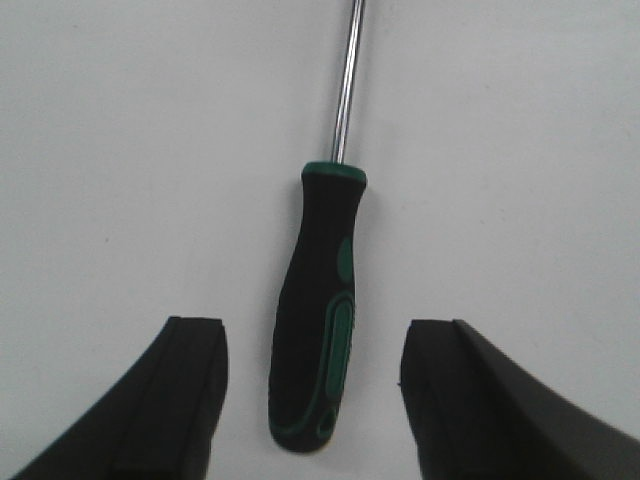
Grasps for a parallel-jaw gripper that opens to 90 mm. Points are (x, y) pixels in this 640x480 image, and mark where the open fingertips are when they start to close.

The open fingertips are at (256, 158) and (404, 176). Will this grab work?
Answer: No

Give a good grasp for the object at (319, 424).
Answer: [[253, 296], [381, 311]]

